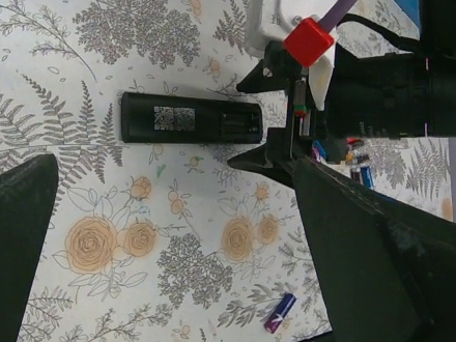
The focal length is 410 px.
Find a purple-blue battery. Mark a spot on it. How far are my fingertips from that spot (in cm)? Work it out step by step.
Where the fingertips would meet: pixel (175, 167), depth ~ 14.9 cm
Purple-blue battery: pixel (281, 311), depth ~ 39.5 cm
Forward = object depth - fingertip depth = 39.5 - 14.9 = 24.6 cm
Right of the fingertips ~ 10.1 cm
Down from the fingertips ~ 17.1 cm
Distance = sqrt(forward**2 + right**2 + down**2) = sqrt(24.6**2 + 10.1**2 + 17.1**2) = 31.6 cm
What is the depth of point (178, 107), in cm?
33.6
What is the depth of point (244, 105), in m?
0.385
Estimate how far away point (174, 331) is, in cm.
32.9
